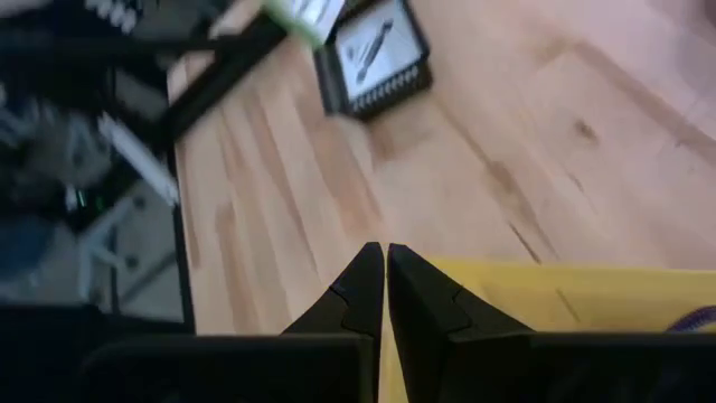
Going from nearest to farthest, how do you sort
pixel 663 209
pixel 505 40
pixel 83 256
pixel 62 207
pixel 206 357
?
pixel 206 357 → pixel 663 209 → pixel 505 40 → pixel 62 207 → pixel 83 256

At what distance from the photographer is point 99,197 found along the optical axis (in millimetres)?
662

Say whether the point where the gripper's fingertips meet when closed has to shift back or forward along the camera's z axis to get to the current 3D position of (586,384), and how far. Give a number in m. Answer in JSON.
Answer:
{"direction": "back", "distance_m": 0.072}

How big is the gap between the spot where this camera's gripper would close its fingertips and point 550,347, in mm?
75

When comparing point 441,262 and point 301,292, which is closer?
point 441,262

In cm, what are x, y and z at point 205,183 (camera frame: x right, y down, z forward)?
(-21.6, -2.5, 52.0)

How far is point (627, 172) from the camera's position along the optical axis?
249 millimetres

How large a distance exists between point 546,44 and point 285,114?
30.1 cm

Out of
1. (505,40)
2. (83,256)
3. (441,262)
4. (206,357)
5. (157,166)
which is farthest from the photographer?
(83,256)

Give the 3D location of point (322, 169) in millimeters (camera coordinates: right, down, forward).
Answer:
(-37, -34, 405)

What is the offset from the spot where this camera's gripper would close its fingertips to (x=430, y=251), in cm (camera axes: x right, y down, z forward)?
(5.2, 2.4, 19.9)

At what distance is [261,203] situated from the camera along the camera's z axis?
17.42 inches

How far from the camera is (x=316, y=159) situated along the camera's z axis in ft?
1.36

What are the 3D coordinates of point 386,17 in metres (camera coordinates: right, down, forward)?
(0.030, -0.186, 0.369)

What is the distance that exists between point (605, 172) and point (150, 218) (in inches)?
94.06

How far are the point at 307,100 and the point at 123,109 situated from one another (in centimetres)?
28.9

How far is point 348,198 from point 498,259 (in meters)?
0.16

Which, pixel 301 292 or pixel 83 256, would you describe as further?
pixel 83 256

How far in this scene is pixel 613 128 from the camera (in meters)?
0.26

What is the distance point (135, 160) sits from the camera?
1.753 ft

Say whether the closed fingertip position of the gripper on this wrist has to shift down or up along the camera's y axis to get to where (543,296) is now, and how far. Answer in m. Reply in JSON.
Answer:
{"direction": "down", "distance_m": 0.048}

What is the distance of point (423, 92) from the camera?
363 mm

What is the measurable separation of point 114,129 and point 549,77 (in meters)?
0.56

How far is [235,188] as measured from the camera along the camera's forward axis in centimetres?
47.9

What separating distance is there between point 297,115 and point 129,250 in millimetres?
2216

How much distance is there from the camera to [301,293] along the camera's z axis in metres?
0.37
